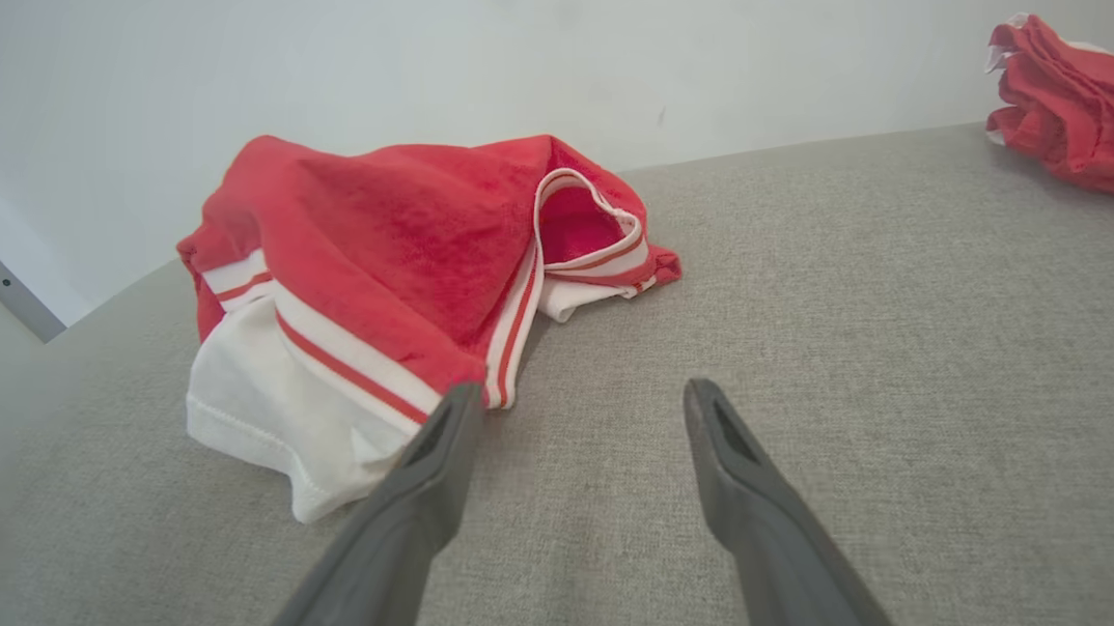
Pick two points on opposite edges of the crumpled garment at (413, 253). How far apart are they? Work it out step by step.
Real size ≈ 19.8 cm
Edges: (186, 392), (580, 153)
Size in the image = sqrt((580 - 186)^2 + (392 - 153)^2) = 461 px
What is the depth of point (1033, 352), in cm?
16.7
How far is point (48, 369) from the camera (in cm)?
36.4
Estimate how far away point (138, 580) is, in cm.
19.2
